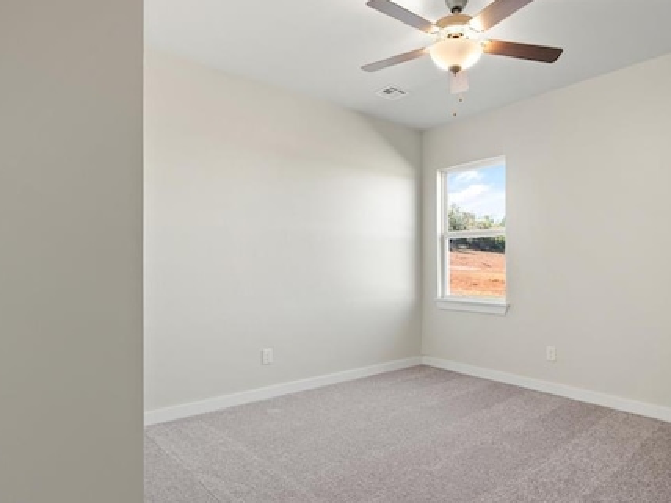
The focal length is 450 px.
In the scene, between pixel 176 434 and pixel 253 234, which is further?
pixel 253 234

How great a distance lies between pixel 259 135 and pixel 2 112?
8.18 ft

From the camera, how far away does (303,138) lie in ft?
13.3

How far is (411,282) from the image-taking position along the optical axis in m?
4.77

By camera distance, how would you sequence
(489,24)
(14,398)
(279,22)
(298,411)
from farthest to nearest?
1. (298,411)
2. (279,22)
3. (489,24)
4. (14,398)

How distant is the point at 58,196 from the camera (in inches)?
57.9

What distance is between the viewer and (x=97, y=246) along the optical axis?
1.52 m

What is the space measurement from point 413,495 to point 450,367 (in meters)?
2.53

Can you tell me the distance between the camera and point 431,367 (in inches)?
182

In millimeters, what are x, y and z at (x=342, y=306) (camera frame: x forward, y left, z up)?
(4248, -87, -520)

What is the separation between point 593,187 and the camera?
3.37 meters

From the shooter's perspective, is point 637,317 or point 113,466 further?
point 637,317

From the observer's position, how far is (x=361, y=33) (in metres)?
2.92

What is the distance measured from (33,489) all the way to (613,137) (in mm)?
3837

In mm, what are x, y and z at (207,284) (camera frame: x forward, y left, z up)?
(3553, 931, -257)

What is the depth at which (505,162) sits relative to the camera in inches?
160

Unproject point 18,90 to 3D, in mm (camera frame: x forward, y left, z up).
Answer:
(1437, 876, 447)

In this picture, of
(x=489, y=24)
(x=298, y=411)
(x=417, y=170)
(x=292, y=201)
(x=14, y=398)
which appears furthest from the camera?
(x=417, y=170)

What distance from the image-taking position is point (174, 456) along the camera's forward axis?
8.82 ft

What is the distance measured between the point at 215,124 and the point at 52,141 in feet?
7.32

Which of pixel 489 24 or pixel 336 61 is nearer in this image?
pixel 489 24

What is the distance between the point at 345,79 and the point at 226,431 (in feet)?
8.92

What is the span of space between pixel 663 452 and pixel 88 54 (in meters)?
3.28
